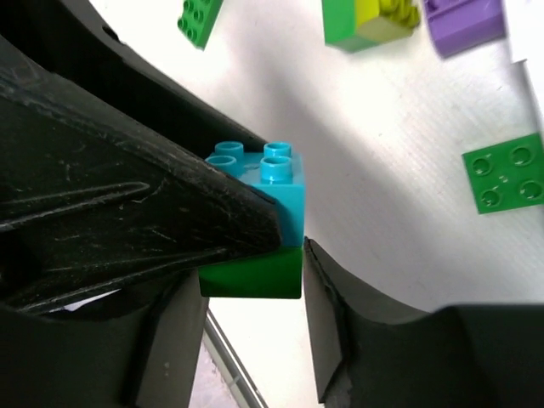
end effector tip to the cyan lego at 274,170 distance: 2.5 in
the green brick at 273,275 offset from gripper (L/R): 0.3 in to the right
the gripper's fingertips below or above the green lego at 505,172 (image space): Below
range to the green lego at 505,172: 6.0 in
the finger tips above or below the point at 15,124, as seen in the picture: Below
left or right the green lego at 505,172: Right
